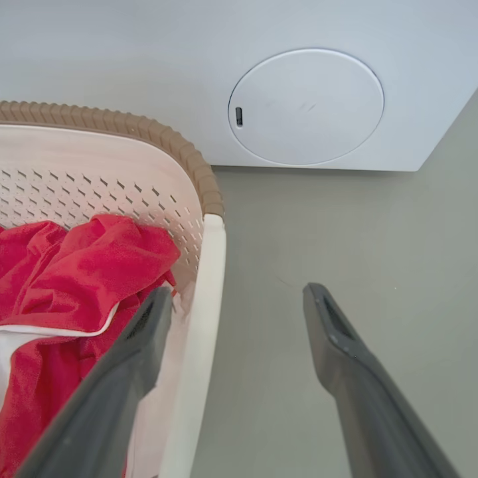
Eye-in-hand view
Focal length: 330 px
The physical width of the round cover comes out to 10 cm.
